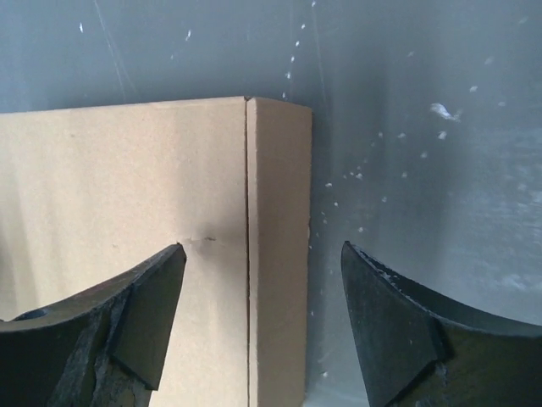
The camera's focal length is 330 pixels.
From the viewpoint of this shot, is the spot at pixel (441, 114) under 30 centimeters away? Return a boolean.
True
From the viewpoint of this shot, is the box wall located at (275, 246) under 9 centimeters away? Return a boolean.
False
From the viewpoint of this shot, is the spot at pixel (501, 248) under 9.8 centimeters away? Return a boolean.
False
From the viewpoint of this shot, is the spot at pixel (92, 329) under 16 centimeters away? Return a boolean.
True
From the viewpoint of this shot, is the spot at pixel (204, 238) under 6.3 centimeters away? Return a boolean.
False
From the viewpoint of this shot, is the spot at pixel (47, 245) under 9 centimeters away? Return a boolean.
False
